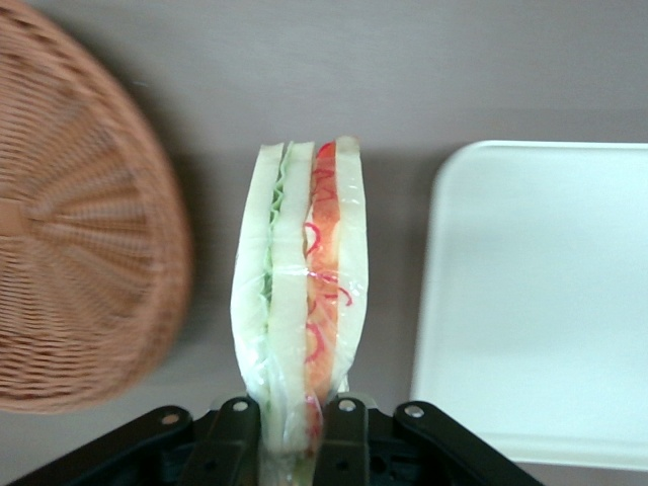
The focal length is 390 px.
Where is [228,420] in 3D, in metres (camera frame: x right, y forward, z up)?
(-0.027, 0.109, -0.048)

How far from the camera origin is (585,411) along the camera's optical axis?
0.326 metres

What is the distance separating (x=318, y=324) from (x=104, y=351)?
0.838ft

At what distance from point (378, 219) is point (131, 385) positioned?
214mm

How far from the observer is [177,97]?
26.5cm

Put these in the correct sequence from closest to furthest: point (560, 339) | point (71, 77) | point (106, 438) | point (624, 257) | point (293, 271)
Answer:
point (106, 438)
point (293, 271)
point (71, 77)
point (624, 257)
point (560, 339)

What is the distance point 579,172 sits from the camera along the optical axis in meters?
0.264

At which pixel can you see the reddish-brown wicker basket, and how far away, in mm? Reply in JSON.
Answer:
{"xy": [71, 254], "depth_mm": 296}

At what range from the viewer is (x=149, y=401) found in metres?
0.357

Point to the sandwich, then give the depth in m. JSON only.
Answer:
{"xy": [301, 294], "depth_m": 0.130}

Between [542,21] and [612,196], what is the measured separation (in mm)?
125

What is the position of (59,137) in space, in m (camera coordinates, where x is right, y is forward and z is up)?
(-0.182, 0.266, 0.076)

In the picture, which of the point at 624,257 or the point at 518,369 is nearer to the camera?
the point at 624,257

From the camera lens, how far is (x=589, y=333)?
0.993 ft

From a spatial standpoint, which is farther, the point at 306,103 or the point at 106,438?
the point at 306,103

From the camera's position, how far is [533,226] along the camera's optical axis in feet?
0.913

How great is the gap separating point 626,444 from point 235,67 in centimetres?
43.2

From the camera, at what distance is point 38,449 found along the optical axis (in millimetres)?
387

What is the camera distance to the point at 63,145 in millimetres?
268

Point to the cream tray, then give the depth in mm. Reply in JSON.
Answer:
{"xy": [537, 305], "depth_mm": 298}
